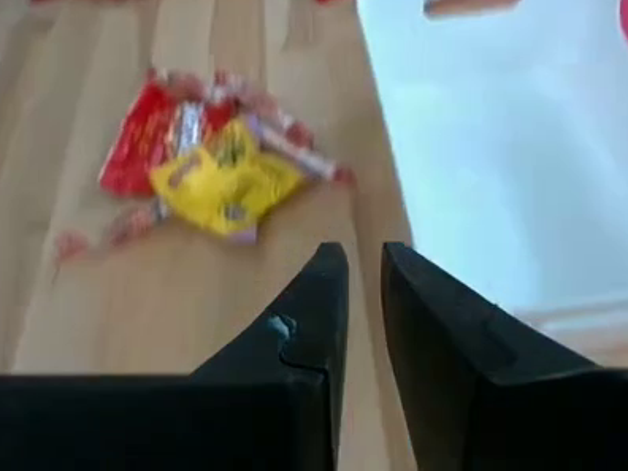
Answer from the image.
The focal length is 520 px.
**To tow the white bin at column 576, row 210 toward the nearer side edge of the picture, do you pull it left?**
no

**If the white bin at column 576, row 210 were slid sideways to the nearer side edge of the photo, which edge would it reach, left or right?**
right

